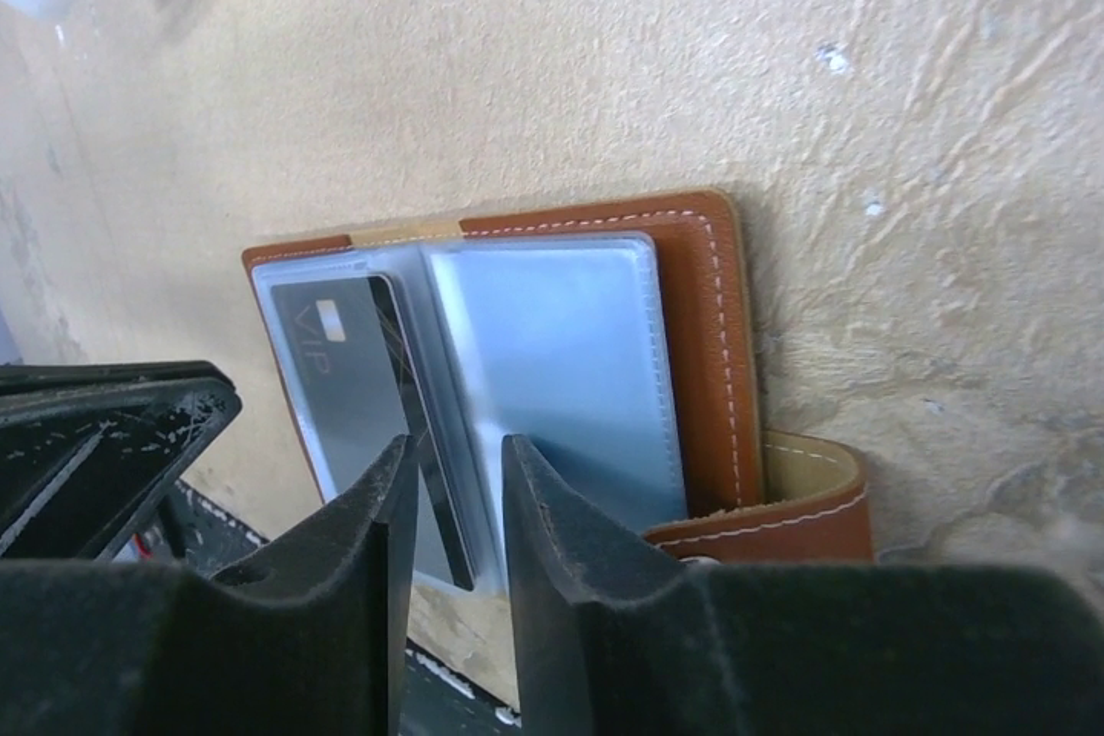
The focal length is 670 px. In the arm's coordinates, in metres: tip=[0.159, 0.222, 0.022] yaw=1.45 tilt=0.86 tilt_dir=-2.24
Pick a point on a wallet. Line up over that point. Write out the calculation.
Wallet: at (772, 482)
Spot straight below the gripper: (471, 440)
Offset right in the picture: about 0.061 m
Offset up in the picture: about 0.018 m, ignoring height (the point only appears below the landing spot because of the viewpoint)
Picture right, in the arm's axes = (cos(yaw), sin(yaw)) = (cos(1.45), sin(1.45)) = (0.121, 0.993)
Picture up, in the arm's axes = (-sin(yaw), cos(yaw)) = (-0.993, 0.121)
Move = offset right * picture right + offset up * picture up = 0.061 * (0.121, 0.993) + 0.018 * (-0.993, 0.121) = (-0.010, 0.063) m
New position = tip + move = (0.159, 0.222) + (-0.010, 0.063) = (0.149, 0.285) m
Distance to move = sqrt((-0.010)^2 + 0.063^2) = 0.064 m
Already lined up (within 0.02 m)? 0.064 >= 0.02, so no
